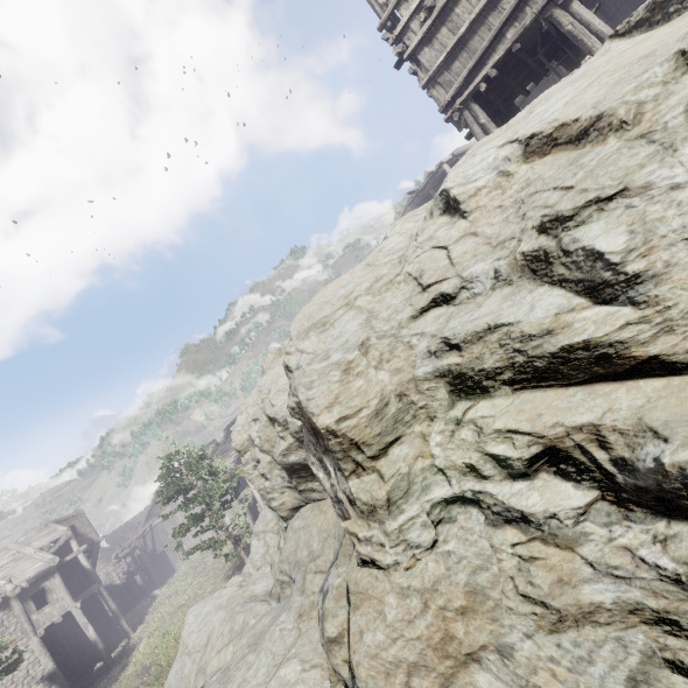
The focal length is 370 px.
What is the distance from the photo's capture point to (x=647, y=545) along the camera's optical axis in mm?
2904

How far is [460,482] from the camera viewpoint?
3862 mm

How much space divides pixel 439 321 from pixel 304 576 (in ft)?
22.2

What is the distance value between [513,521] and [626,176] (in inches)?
125

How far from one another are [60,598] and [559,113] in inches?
1293

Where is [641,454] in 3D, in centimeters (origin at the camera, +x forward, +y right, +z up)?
(280, 217, -80)

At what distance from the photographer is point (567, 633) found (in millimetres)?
3078

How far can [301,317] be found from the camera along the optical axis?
598 cm

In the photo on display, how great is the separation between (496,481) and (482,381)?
958mm

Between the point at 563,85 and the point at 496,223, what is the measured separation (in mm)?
2335

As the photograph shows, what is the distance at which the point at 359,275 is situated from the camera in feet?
19.4

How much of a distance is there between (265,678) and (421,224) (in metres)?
7.93

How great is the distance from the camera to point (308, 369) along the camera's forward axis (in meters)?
4.82

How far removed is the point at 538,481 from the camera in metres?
3.52

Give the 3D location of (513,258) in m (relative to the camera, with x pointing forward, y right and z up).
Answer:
(3.72, 1.67, 0.85)

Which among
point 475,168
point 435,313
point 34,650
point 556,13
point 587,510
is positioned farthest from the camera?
point 34,650

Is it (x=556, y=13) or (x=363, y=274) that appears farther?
(x=556, y=13)

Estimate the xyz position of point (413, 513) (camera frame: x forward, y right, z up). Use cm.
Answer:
(394, 72, -176)

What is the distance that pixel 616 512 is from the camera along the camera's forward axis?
10.1 ft

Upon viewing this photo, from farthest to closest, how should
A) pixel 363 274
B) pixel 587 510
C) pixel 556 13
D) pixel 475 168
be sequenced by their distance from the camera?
pixel 556 13 > pixel 363 274 > pixel 475 168 > pixel 587 510

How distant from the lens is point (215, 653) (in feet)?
30.9

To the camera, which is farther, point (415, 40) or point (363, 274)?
point (415, 40)

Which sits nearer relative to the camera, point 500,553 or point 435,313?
point 500,553
